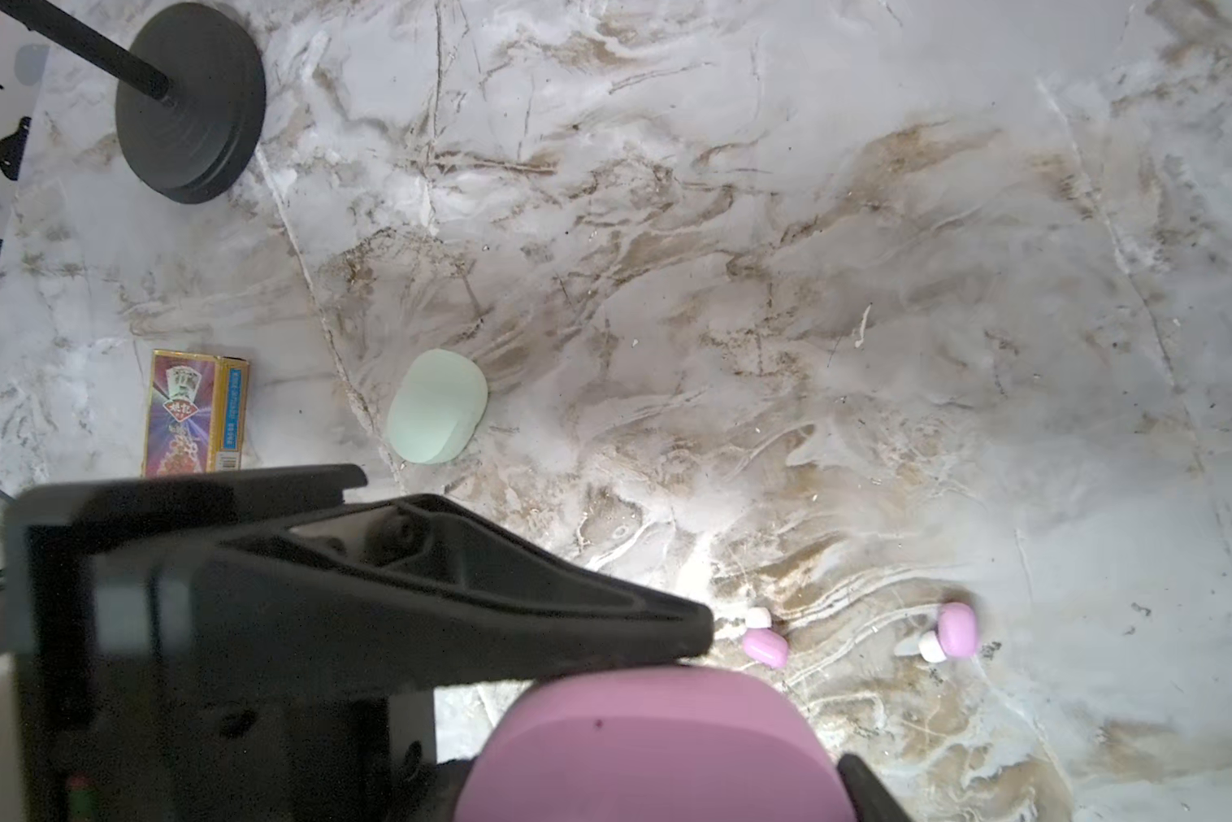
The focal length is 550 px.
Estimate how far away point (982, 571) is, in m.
0.240
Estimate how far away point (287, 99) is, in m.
0.345
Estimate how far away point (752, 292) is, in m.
0.267
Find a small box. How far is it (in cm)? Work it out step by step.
Pixel: (195, 426)
Endpoints: (147, 412), (243, 420)
Size in the image = sqrt((243 - 147)^2 + (420 - 412)^2) = 96 px
Real size ≈ 6.3 cm
Distance = focal length * real size / size in the image = 550 * 6.3 / 96 = 36.1 cm
